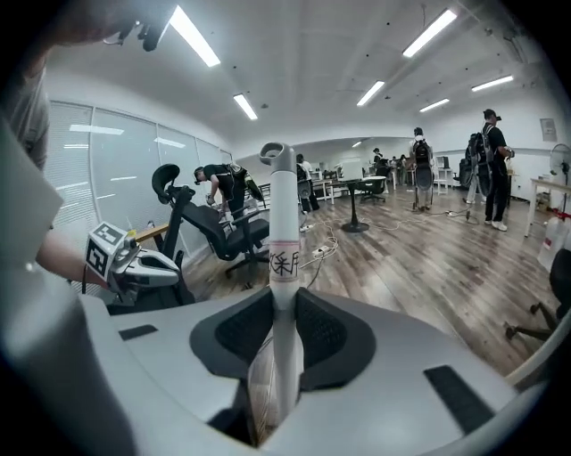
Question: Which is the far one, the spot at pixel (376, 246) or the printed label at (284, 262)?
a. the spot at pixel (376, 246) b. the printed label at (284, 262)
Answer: a

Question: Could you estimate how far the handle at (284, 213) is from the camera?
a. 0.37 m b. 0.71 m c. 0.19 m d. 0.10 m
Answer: d

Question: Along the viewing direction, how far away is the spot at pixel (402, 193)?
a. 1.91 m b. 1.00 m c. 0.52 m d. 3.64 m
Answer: d

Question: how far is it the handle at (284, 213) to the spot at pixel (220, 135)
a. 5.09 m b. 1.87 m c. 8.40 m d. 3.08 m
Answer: a

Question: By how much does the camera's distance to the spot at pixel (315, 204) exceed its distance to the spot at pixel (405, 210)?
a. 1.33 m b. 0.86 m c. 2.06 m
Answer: a

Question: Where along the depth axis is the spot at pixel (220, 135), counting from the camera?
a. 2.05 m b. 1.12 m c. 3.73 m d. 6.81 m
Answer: c

